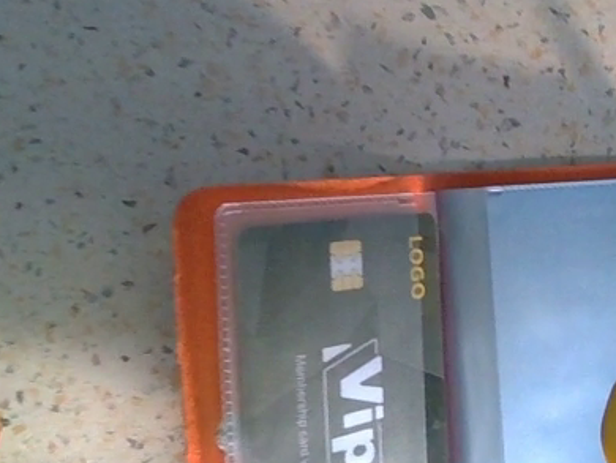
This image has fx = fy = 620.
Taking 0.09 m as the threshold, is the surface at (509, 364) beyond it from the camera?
yes
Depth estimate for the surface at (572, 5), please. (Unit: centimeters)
17.4 cm
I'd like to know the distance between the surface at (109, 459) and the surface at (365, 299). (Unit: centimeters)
7.4 cm
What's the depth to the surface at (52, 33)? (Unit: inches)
5.7 in
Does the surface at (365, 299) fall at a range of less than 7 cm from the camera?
no
